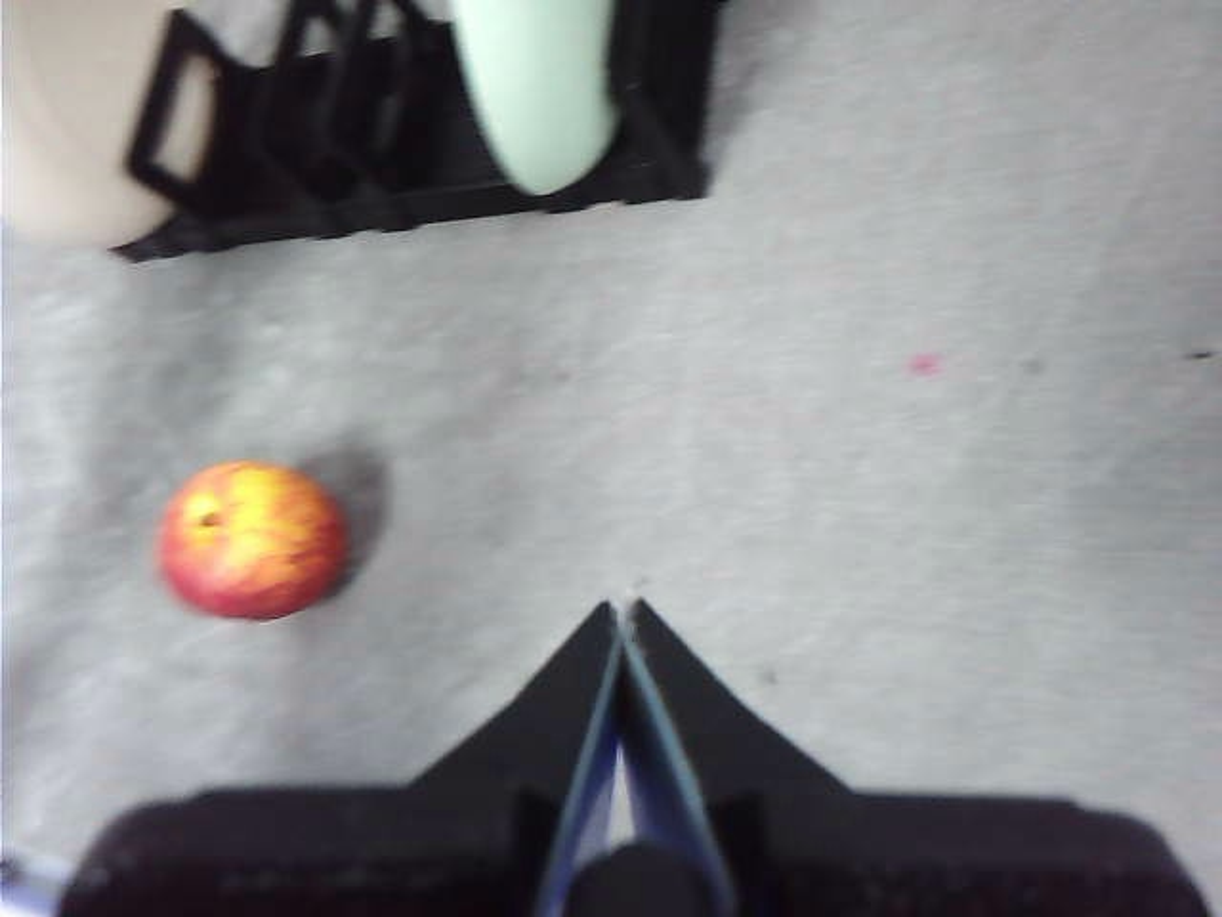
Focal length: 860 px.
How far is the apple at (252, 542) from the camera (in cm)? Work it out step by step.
Actual size ≈ 7.0 cm
Edges: (252, 461), (252, 618)
Size in the image = 618 - 461 = 157 px
Depth = focal length × actual size / size in the image = 860 × 7.0 / 157 = 38.3 cm
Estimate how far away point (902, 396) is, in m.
0.331
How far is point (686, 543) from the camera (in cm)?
35.1
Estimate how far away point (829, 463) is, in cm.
33.5
